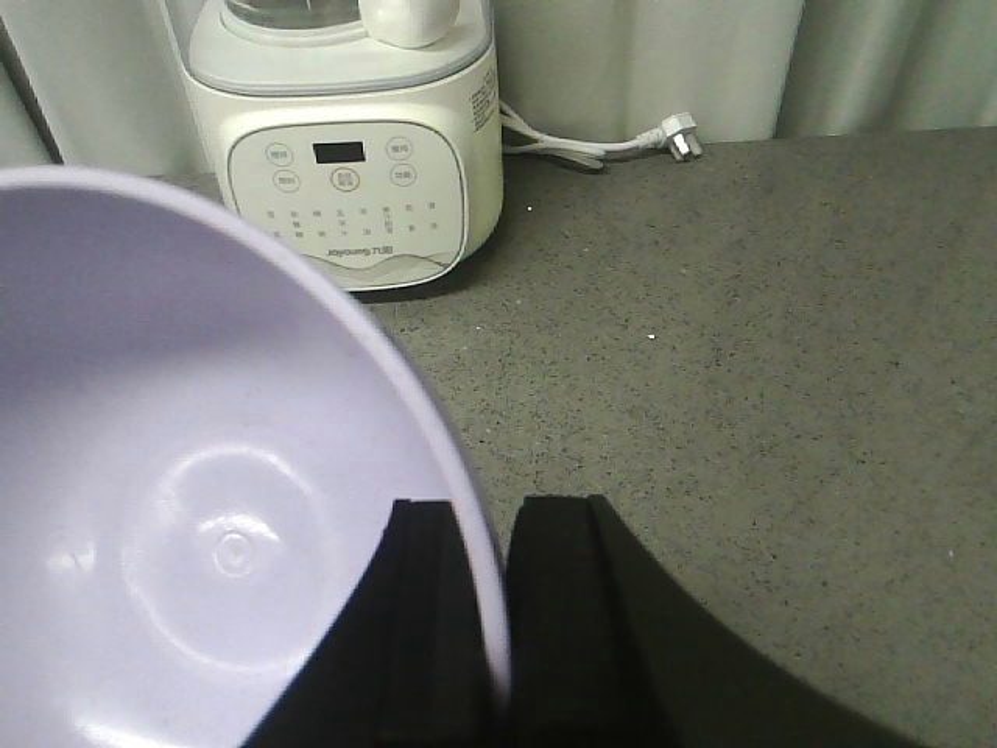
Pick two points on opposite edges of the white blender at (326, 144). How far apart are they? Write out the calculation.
Physical span: about 19.2 cm
Edge pixels: (204, 144), (500, 144)
Span in the image = 500 - 204 = 296 px
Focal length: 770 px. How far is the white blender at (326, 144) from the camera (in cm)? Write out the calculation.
Depth = focal length * physical span / span in the image = 770 * 19.2 / 296 = 49.9 cm
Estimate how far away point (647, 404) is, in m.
0.50
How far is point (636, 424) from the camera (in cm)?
48.8
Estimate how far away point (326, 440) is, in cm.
14.2
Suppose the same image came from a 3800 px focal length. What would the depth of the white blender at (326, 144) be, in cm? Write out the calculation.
Depth = focal length * physical span / span in the image = 3800 * 19.2 / 296 = 246.5 cm
